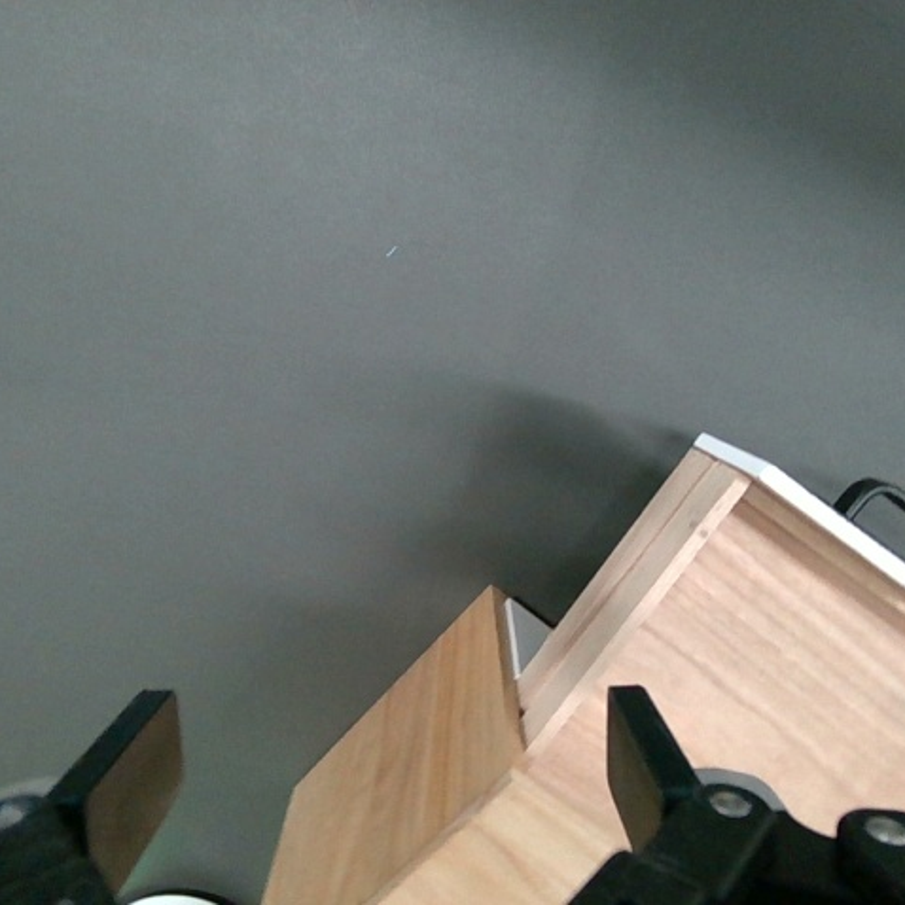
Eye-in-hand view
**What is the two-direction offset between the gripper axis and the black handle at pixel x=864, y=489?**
right by 24.1 centimetres and up by 2.5 centimetres

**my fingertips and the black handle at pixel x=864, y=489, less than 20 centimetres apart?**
no

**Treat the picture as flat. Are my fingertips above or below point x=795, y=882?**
above

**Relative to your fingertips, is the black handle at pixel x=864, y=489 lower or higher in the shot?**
higher

